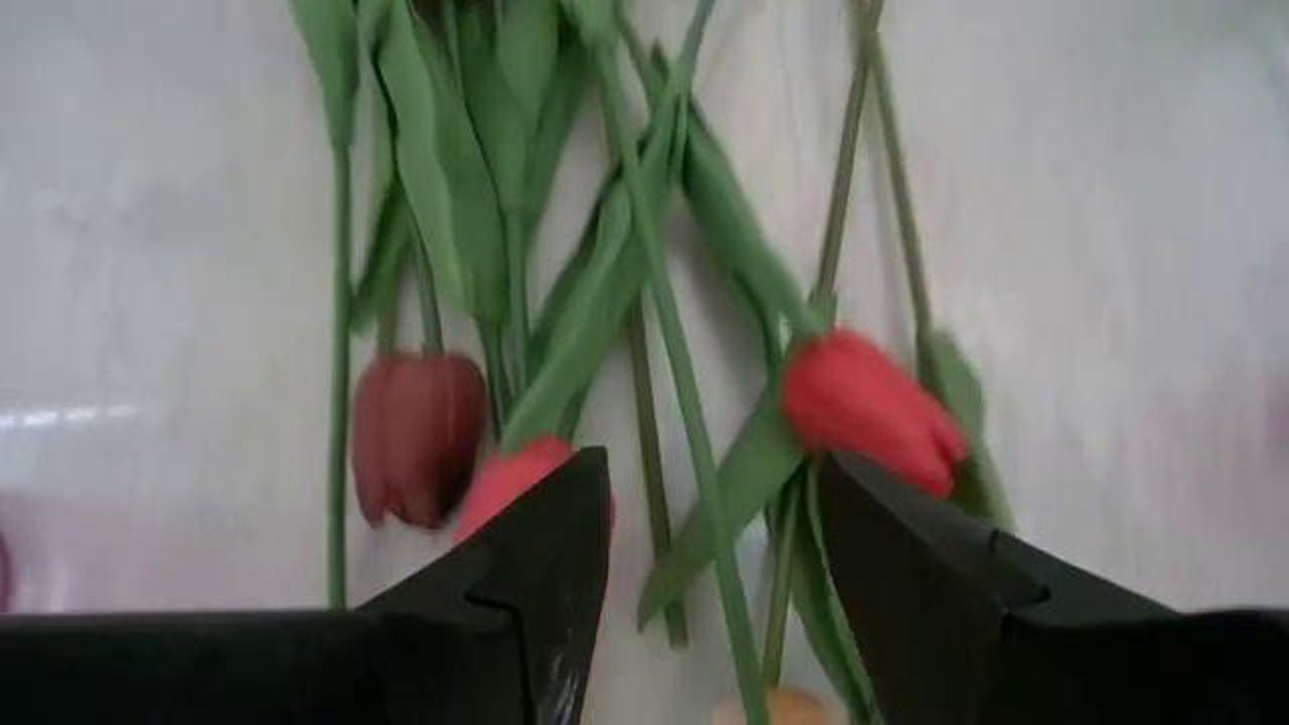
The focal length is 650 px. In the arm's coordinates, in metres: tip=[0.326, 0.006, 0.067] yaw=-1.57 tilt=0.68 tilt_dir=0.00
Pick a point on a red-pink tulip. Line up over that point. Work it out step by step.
Red-pink tulip: at (861, 409)
Going straight down, the gripper lands at: (693, 515)
Error right in the picture: about 0.038 m
Error up in the picture: about 0.021 m
Picture right, in the arm's axes = (cos(yaw), sin(yaw)) = (cos(-1.57), sin(-1.57)) = (0.001, -1.000)
Picture up, in the arm's axes = (-sin(yaw), cos(yaw)) = (1.000, 0.001)
Move = error right * picture right + error up * picture up = 0.038 * (0.001, -1.000) + 0.021 * (1.000, 0.001) = (0.021, -0.038) m
New position = tip + move = (0.326, 0.006) + (0.021, -0.038) = (0.347, -0.032) m
Length of the move = sqrt(0.021^2 + (-0.038)^2) = 0.043 m
Lined up before the move (within 0.02 m)? 0.043 >= 0.02, so no
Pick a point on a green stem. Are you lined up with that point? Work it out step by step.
Green stem: at (343, 182)
Going straight down, the gripper lands at: (693, 515)
Error right in the picture: about -0.107 m
Error up in the picture: about 0.100 m
Picture right, in the arm's axes = (cos(yaw), sin(yaw)) = (cos(-1.57), sin(-1.57)) = (0.001, -1.000)
Picture up, in the arm's axes = (-sin(yaw), cos(yaw)) = (1.000, 0.001)
Move = error right * picture right + error up * picture up = -0.107 * (0.001, -1.000) + 0.100 * (1.000, 0.001) = (0.100, 0.107) m
New position = tip + move = (0.326, 0.006) + (0.100, 0.107) = (0.426, 0.113) m
Length of the move = sqrt(0.100^2 + 0.107^2) = 0.146 m
Lined up (within 0.02 m)? 0.146 >= 0.02, so no
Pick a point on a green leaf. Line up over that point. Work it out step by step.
Green leaf: at (325, 41)
Going straight down, the gripper lands at: (693, 515)
Error right in the picture: about -0.107 m
Error up in the picture: about 0.133 m
Picture right, in the arm's axes = (cos(yaw), sin(yaw)) = (cos(-1.57), sin(-1.57)) = (0.001, -1.000)
Picture up, in the arm's axes = (-sin(yaw), cos(yaw)) = (1.000, 0.001)
Move = error right * picture right + error up * picture up = -0.107 * (0.001, -1.000) + 0.133 * (1.000, 0.001) = (0.133, 0.107) m
New position = tip + move = (0.326, 0.006) + (0.133, 0.107) = (0.459, 0.113) m
Length of the move = sqrt(0.133^2 + 0.107^2) = 0.171 m
Lined up before the move (within 0.02 m)? 0.171 >= 0.02, so no
